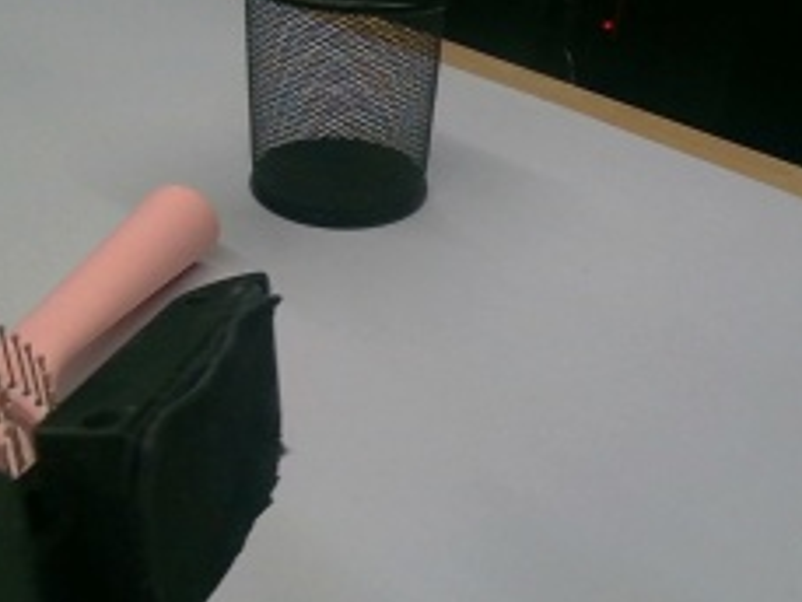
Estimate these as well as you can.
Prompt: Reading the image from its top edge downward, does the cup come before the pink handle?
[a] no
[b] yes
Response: [b] yes

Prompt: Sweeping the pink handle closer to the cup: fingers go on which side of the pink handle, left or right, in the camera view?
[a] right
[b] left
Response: [b] left

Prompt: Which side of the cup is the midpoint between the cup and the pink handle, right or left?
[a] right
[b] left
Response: [b] left

